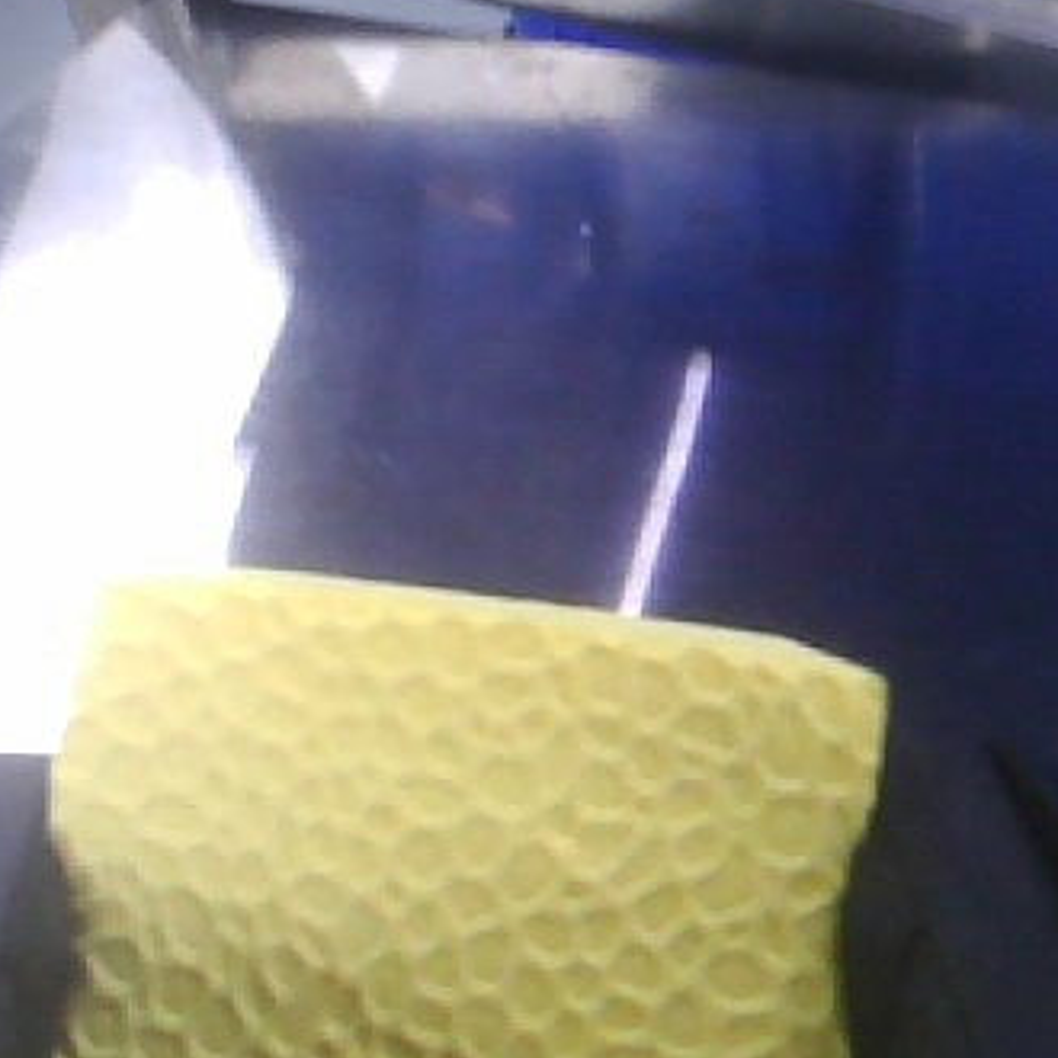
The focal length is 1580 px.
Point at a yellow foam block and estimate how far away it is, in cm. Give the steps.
Pixel: (456, 886)
Endpoints: (82, 902), (827, 955)
Span in the image = sqrt((827 - 82)**2 + (955 - 902)**2) = 747 px
Actual span ~ 4.9 cm
Depth = focal length * actual span / span in the image = 1580 * 4.9 / 747 = 10.4 cm
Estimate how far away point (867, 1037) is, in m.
0.100
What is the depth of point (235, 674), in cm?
10.9
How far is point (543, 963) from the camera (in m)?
0.101
